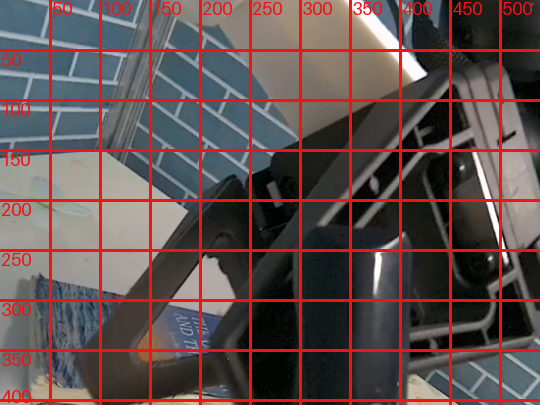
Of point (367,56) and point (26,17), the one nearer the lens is point (367,56).
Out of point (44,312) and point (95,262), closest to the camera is point (44,312).
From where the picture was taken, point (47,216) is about 619mm away.
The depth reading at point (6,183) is 637mm.
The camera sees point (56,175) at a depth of 708mm.
